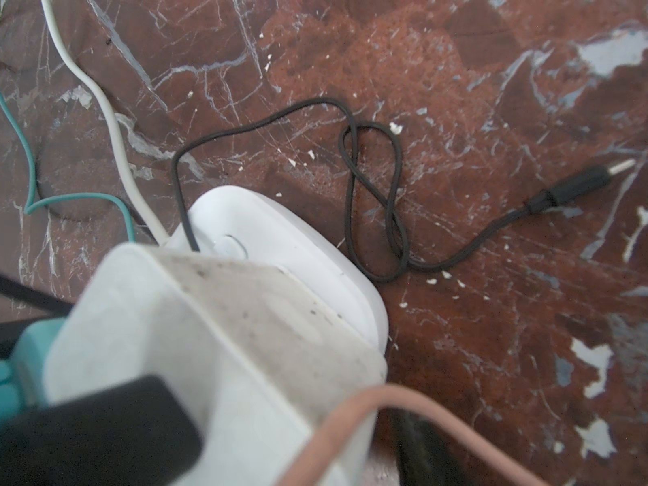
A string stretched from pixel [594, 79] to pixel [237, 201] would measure 0.138 m.
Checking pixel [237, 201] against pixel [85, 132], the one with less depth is pixel [237, 201].
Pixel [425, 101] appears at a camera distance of 0.120 m.
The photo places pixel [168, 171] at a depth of 0.181 m.
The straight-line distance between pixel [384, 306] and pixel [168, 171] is 0.159 m.
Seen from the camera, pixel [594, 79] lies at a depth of 0.097 m.
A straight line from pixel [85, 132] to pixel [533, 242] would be 0.307 m long.
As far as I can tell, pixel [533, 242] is 0.099 m from the camera.
